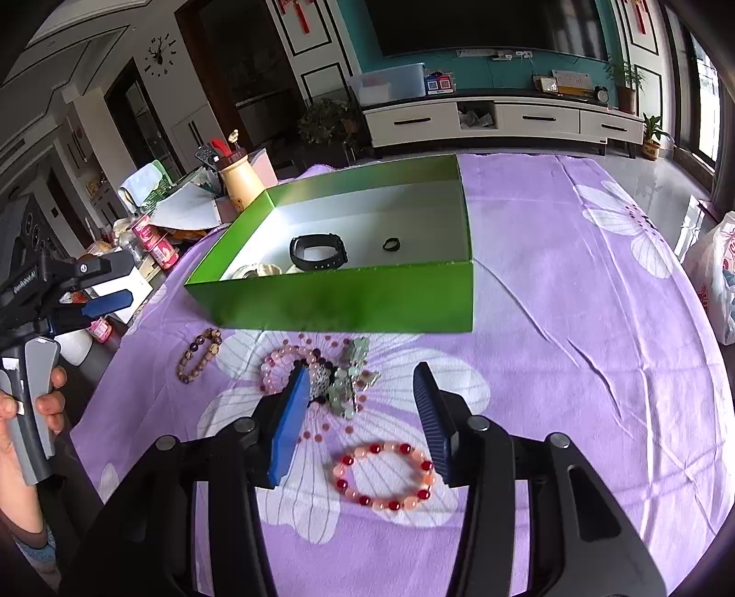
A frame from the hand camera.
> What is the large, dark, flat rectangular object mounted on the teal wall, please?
A television
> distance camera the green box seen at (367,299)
20.7 cm
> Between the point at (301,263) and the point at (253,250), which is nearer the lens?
the point at (301,263)
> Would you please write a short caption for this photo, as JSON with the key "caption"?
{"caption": "Beaded bracelets and an open green box on a purple floral tablecloth in a living room"}
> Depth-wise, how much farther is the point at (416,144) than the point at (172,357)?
135.9 cm
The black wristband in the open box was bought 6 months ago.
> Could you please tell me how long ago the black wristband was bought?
The black wristband was bought 6 months ago.
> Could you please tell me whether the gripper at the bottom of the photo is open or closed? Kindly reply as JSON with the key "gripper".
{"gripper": "open"}
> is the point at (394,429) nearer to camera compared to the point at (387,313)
yes
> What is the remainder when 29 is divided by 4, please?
The remainder is 1
